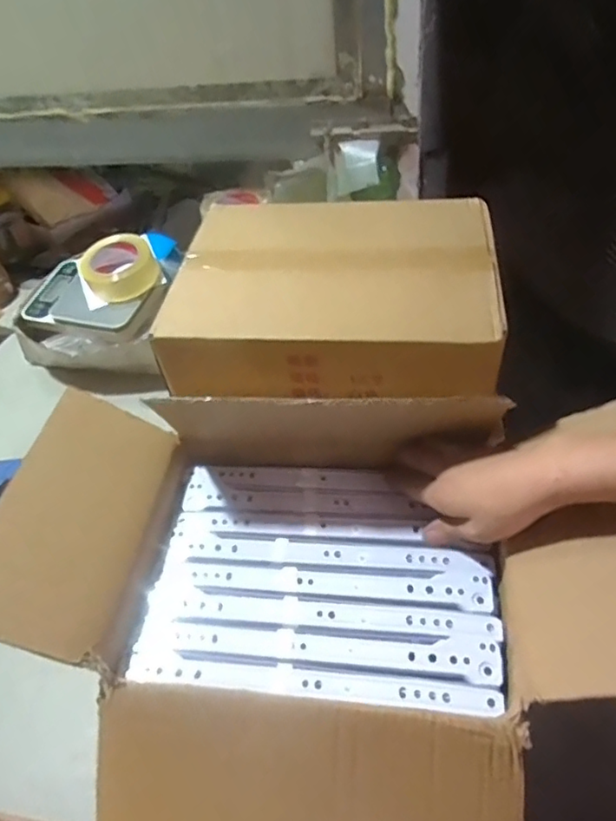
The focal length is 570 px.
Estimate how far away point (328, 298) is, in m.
0.54
